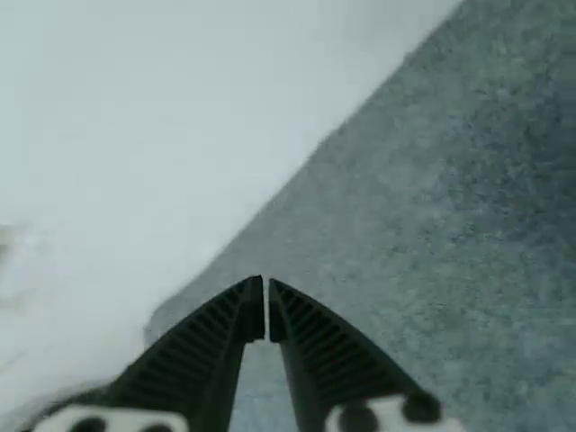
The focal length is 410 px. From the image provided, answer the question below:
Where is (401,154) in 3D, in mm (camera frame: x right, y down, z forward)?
(100, -54, 353)

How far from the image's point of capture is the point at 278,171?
44.4cm

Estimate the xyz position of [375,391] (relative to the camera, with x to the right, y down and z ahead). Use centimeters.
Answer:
(1.8, 3.5, 8.2)

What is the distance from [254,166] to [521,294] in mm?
272

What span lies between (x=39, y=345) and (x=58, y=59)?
15.51 inches

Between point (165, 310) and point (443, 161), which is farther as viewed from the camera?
point (165, 310)

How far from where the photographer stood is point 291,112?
0.397m

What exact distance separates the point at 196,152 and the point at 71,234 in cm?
15.4

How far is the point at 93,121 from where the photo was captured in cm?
33.4

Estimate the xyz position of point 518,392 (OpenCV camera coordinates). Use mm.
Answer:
(141, 107, 247)

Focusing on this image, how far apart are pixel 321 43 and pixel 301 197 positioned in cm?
15.0

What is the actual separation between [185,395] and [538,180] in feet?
0.893

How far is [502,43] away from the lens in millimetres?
314

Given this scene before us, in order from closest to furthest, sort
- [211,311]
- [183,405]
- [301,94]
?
[183,405]
[211,311]
[301,94]

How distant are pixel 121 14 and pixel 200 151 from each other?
139mm

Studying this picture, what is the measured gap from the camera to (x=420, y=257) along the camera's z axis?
0.315m

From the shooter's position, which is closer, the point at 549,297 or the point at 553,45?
the point at 549,297

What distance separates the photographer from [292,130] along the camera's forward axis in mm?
413

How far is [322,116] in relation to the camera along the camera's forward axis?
409mm

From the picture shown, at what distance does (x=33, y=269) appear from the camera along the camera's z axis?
430 millimetres

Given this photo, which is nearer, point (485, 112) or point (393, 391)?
point (393, 391)

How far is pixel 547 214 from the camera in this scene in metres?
0.261

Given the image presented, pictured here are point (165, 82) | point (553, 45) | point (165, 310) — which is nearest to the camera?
point (553, 45)
